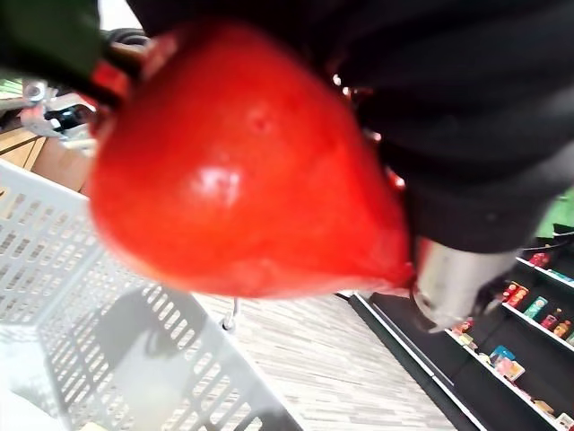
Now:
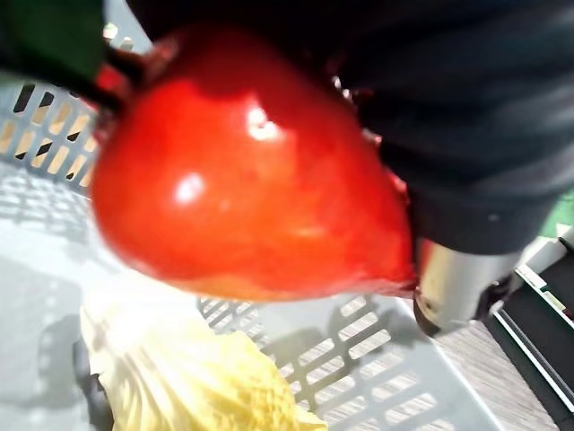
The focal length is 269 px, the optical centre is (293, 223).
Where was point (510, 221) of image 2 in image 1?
on the gripper
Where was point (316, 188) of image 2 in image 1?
moved
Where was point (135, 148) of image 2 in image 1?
moved
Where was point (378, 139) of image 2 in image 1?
on the gripper
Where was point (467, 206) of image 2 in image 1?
on the gripper
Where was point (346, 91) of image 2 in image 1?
on the gripper
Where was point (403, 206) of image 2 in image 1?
on the gripper
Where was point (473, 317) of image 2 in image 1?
on the gripper
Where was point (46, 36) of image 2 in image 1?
on the gripper
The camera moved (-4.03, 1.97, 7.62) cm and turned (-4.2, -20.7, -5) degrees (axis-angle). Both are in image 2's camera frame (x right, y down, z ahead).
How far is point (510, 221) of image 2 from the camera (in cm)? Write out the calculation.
Same point in image 1: it moves with the camera, so can't triangulate
Depth ≈ 6.1 cm
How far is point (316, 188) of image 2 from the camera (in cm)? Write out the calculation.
Same point in image 1: it moved, so can't triangulate
Depth ≈ 6.2 cm
